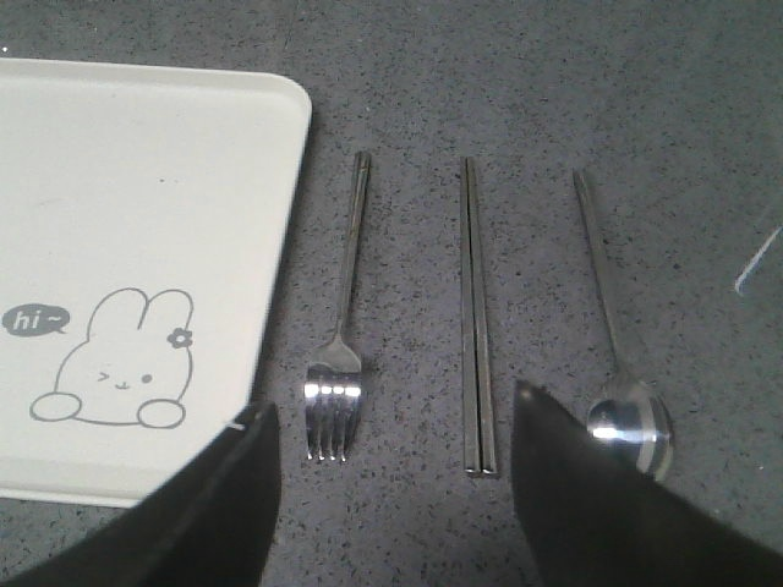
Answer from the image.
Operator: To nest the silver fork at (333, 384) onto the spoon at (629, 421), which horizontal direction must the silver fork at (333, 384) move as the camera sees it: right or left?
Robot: right
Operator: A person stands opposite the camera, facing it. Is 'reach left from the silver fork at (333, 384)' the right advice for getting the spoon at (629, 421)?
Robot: yes
